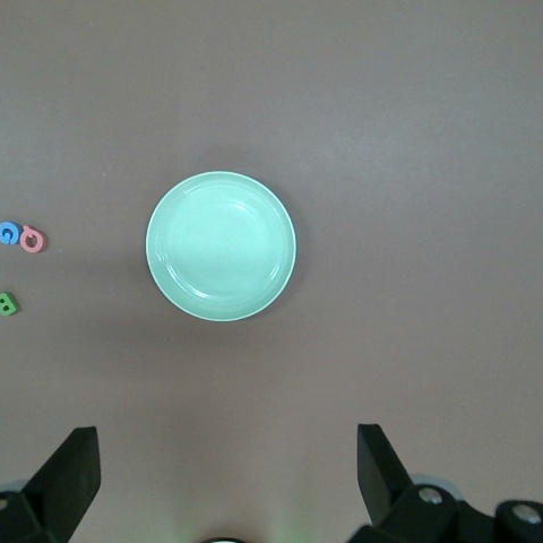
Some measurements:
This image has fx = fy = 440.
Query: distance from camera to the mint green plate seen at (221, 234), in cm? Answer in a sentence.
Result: The camera is separated from the mint green plate seen at (221, 234) by 59.5 cm.
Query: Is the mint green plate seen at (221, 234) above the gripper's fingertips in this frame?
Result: Yes.
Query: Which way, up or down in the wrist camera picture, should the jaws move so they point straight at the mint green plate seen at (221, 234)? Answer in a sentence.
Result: In the camera picture, the jaws need to travel toward the mint green plate seen at (221, 234) by going up.
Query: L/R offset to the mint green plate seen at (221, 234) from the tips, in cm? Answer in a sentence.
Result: For the fingers to line up with the mint green plate seen at (221, 234), the hand should shift 3.4 cm left.
